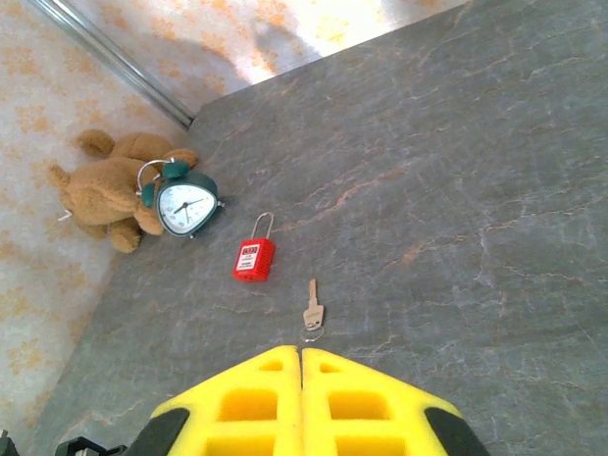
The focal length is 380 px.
Query: What's the camera's distance to the green alarm clock near <183, 205>? (in millimeters)
Result: 533 millimeters
Query: Between the green alarm clock near <183, 205> and the brown teddy bear near <100, 191>, how far is it? (in millimeters)
Result: 147 millimeters
Query: Now determine: the brown teddy bear near <100, 191> or the grey table near <478, 186>, which is farther from the camera?
Result: the brown teddy bear
